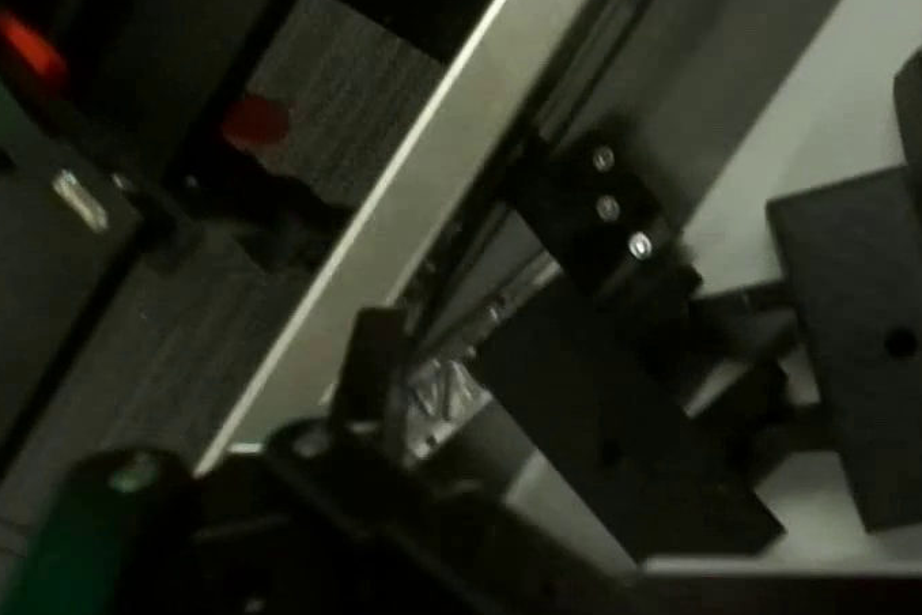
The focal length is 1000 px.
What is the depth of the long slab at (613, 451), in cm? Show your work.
Physical span: about 3.1 cm
Endpoints: (572, 487), (675, 399)
Span in pixels = sqrt((675 - 572)^2 + (487 - 399)^2) = 135 px
Distance from the camera = focal length * physical span / span in pixels = 1000 * 3.1 / 135 = 23.0 cm
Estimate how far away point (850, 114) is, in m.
0.26
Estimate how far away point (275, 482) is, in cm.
10.7
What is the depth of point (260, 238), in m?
0.34
